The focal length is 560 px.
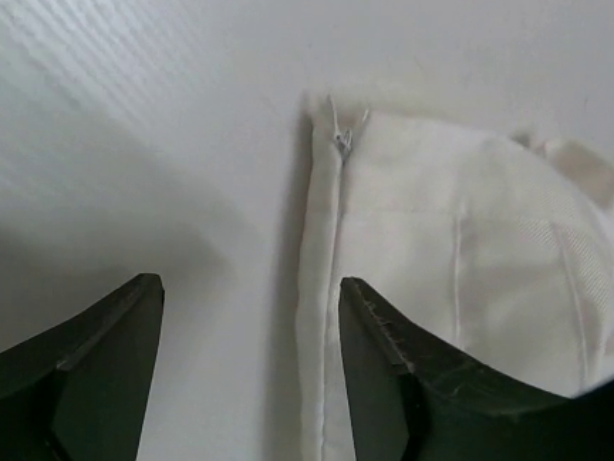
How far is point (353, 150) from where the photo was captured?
0.179 meters

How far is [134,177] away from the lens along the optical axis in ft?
0.470

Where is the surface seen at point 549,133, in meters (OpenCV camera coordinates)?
(0.130, -0.052, 0.308)

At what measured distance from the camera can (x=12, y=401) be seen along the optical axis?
65 millimetres

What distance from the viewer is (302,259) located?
194 millimetres

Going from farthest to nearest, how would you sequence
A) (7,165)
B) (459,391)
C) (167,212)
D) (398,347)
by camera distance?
(167,212) > (7,165) > (398,347) > (459,391)

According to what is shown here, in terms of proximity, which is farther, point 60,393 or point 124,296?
point 124,296

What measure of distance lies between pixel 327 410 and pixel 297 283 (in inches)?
1.89

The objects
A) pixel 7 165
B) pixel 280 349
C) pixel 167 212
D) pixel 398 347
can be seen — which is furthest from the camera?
pixel 280 349

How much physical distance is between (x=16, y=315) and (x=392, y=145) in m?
0.123

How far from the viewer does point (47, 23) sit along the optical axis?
117 millimetres

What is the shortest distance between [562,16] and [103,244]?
0.244 metres

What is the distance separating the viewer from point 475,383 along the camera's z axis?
80 mm

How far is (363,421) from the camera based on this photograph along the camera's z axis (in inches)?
4.32

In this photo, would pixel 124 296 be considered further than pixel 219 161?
No

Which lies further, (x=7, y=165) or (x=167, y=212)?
(x=167, y=212)

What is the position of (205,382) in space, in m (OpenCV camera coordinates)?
(-0.034, 0.051, 0.186)

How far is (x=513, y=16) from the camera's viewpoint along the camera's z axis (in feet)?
0.805

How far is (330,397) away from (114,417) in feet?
0.372

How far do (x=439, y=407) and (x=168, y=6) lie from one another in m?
0.114

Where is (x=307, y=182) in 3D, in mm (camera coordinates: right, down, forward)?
(0, -16, 186)

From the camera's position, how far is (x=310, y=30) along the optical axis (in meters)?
0.169

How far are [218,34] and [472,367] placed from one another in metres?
0.106
